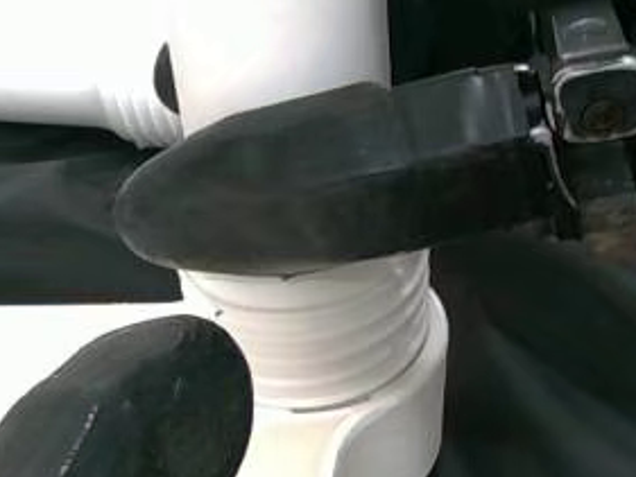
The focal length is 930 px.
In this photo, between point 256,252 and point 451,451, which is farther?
point 451,451

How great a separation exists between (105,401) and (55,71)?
0.268 metres

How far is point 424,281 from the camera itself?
180 mm

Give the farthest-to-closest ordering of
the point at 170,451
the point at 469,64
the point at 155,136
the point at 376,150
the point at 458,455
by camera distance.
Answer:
the point at 155,136
the point at 458,455
the point at 469,64
the point at 376,150
the point at 170,451

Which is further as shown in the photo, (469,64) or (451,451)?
(451,451)

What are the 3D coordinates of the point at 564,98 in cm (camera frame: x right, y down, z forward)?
(3.1, -1.7, 11.2)

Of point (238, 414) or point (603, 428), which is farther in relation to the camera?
point (603, 428)

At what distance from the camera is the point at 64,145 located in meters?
0.319

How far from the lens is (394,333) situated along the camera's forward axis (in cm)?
17.3

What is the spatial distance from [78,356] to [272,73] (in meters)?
0.067

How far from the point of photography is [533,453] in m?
0.205

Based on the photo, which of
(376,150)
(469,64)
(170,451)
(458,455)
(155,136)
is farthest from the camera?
(155,136)

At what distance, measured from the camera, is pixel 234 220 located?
0.127 meters

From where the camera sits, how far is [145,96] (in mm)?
307

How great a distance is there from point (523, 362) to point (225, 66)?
4.77 inches

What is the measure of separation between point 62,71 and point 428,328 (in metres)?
0.190

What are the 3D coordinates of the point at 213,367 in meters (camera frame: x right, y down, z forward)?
(-0.010, 0.013, 0.094)

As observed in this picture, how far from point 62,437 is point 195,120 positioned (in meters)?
0.088

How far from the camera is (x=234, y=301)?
162 mm

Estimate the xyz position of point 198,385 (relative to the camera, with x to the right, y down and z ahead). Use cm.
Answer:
(-1.1, 1.4, 8.9)

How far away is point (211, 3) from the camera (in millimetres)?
140

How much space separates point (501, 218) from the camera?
121 mm

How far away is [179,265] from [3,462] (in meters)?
0.074
